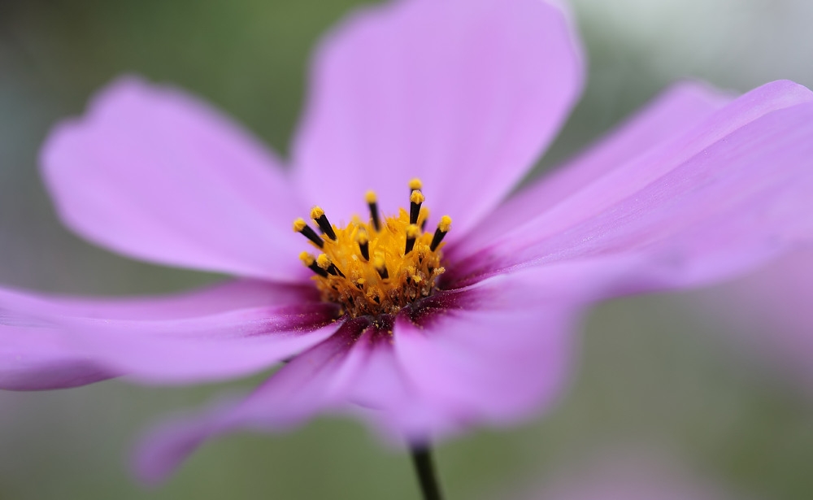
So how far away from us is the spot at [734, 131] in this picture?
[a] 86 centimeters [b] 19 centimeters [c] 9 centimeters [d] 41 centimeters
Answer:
[c]
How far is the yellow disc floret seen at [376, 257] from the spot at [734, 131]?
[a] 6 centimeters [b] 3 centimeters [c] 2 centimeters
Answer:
[b]
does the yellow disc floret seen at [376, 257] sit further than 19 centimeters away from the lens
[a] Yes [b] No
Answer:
[b]
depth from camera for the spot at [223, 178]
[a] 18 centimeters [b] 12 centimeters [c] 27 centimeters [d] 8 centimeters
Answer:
[b]
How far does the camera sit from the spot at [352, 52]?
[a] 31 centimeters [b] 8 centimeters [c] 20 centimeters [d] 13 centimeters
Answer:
[d]
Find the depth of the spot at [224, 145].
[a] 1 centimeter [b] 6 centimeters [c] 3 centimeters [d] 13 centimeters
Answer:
[d]
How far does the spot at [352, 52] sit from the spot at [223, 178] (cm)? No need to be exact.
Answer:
2 centimeters.
